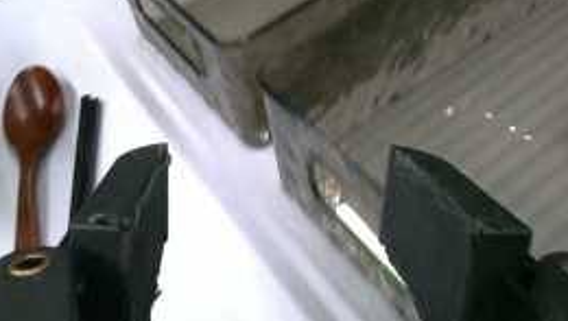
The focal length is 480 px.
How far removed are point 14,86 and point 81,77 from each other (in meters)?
0.045

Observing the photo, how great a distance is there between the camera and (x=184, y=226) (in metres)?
0.238

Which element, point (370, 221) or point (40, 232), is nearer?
point (370, 221)

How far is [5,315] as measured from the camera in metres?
0.053

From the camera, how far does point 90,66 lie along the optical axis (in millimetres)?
323

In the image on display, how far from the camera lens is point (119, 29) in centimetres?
34.5

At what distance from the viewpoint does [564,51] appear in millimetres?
277

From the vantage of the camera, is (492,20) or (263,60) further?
(492,20)

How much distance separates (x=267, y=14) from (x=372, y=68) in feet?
0.401

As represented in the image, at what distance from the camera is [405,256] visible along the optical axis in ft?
0.310

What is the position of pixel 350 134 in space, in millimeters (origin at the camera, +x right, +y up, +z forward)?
(35, 14, 260)

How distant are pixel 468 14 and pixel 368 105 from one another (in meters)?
0.071

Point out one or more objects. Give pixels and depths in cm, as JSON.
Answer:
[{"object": "spoon bowl", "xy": [33, 110], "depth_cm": 27.6}]

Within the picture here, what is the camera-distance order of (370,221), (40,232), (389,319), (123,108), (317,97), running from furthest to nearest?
1. (123,108)
2. (40,232)
3. (317,97)
4. (389,319)
5. (370,221)

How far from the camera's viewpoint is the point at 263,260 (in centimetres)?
22.2

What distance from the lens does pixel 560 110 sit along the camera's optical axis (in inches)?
9.98

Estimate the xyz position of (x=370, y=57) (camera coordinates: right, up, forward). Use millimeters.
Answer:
(40, 48, 228)

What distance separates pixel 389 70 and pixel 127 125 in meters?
0.156
